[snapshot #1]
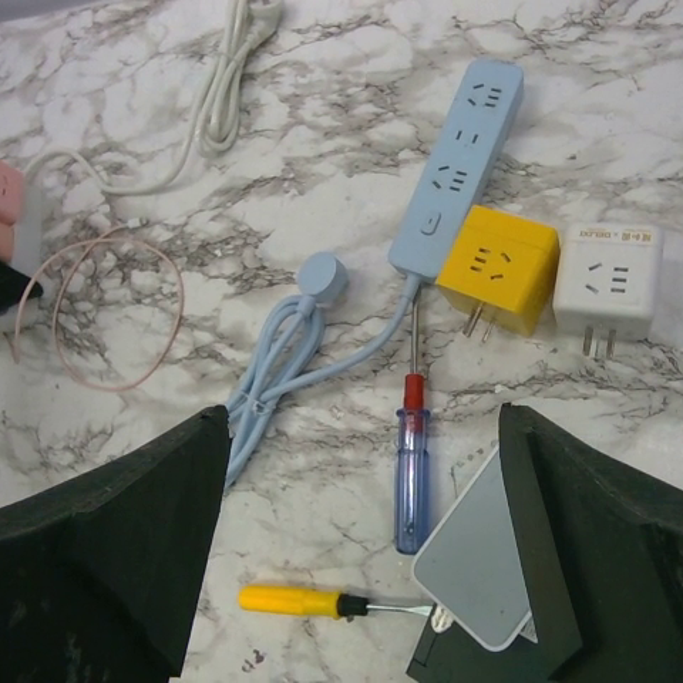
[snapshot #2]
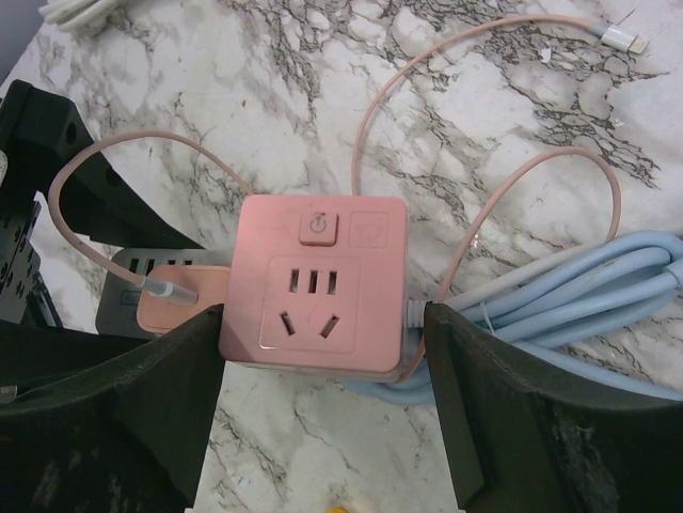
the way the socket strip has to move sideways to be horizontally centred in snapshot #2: right.
